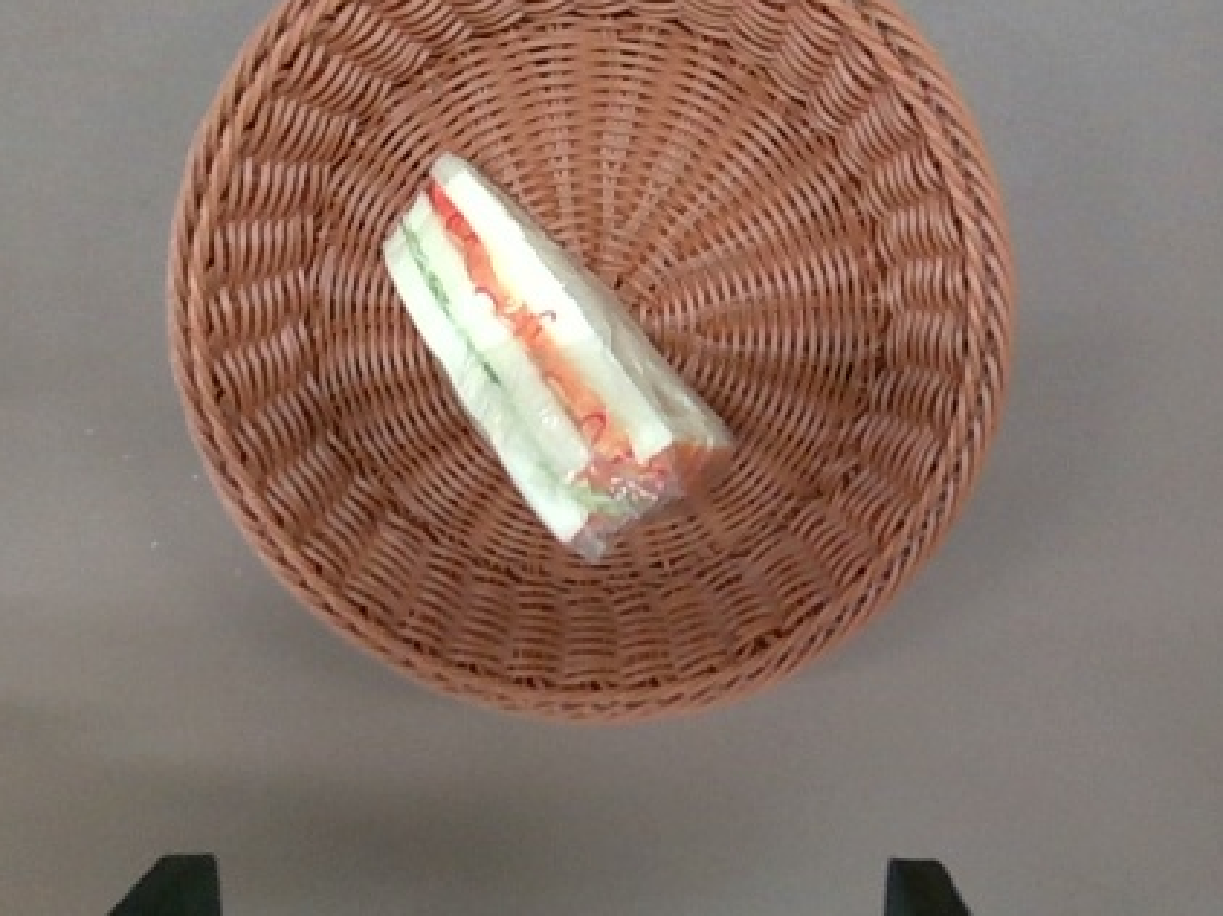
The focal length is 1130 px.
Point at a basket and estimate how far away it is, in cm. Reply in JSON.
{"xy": [841, 471], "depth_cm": 43.7}
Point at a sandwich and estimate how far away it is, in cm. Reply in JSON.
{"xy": [552, 357], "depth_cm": 34.4}
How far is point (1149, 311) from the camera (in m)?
0.435
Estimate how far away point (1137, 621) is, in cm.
47.6
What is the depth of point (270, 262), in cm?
40.7
